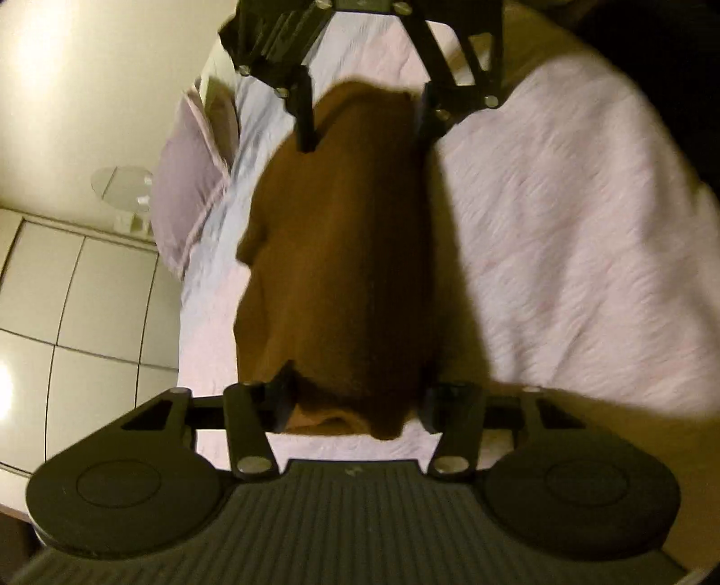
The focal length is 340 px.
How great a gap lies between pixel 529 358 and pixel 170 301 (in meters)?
2.107

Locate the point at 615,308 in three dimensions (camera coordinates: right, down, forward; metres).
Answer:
(0.082, 0.005, 0.083)

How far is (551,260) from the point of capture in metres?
0.106

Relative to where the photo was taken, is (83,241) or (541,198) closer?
(541,198)

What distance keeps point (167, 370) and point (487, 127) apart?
1.992 meters

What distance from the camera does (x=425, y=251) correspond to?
15.8 centimetres

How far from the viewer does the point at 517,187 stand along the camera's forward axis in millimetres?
122

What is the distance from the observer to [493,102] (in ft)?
0.432

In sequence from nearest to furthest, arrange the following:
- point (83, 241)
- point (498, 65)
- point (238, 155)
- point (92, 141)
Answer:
point (498, 65), point (238, 155), point (92, 141), point (83, 241)

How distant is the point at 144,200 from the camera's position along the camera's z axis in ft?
5.103

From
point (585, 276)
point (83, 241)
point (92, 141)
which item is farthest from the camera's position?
point (83, 241)

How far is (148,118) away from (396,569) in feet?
5.469

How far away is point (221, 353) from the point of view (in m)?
0.550

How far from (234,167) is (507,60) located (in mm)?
813

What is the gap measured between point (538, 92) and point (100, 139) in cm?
179.1

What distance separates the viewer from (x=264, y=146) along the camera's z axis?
0.568 meters

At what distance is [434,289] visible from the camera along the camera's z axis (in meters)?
0.153

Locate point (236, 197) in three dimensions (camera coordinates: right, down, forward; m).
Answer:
(-0.267, -0.212, 0.703)

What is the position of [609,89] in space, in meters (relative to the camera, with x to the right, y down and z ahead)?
(0.099, -0.079, 0.085)

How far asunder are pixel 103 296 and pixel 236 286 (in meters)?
1.652

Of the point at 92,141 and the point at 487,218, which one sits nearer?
the point at 487,218

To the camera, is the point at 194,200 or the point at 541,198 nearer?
the point at 541,198

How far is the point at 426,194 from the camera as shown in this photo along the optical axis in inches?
6.64
